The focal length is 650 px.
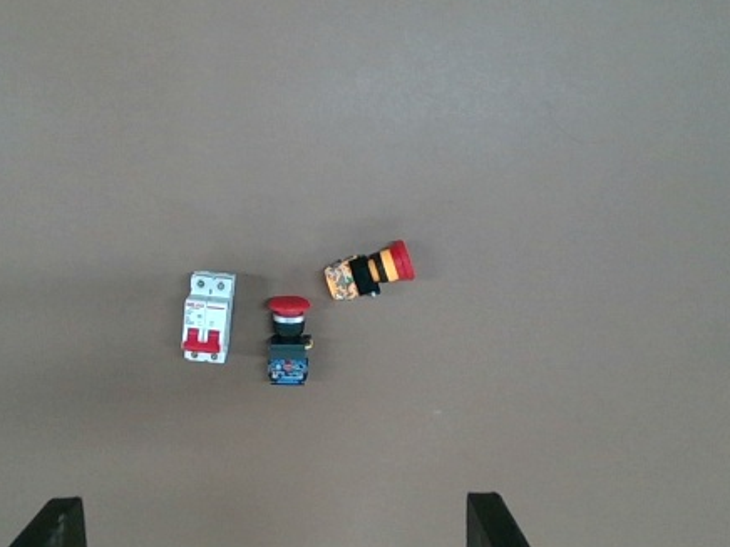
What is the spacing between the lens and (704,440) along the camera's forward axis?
2.149ft

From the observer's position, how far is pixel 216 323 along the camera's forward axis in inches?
21.32

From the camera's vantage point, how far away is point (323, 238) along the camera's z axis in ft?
1.963

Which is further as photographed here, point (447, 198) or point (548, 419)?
point (548, 419)

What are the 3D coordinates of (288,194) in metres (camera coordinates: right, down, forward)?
(-0.070, -0.072, 0.590)

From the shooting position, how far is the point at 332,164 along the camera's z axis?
587mm

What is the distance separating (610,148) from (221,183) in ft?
1.161

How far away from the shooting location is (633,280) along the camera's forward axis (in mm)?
624

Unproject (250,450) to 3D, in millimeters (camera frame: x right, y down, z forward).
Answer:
(-113, 173, 627)

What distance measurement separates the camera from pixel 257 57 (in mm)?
567

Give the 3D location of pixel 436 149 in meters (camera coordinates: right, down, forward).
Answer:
(0.063, -0.112, 0.591)

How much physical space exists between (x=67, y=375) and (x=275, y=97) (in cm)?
32.9

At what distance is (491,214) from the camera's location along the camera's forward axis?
60.5 cm

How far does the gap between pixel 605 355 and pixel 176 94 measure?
468 mm

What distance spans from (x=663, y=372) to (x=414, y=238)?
0.275 metres

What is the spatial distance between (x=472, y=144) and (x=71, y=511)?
512 mm

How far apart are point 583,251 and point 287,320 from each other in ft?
0.924

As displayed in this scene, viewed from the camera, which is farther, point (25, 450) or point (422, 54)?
point (25, 450)

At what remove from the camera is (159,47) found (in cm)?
56.0

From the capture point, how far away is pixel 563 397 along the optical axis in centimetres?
63.8
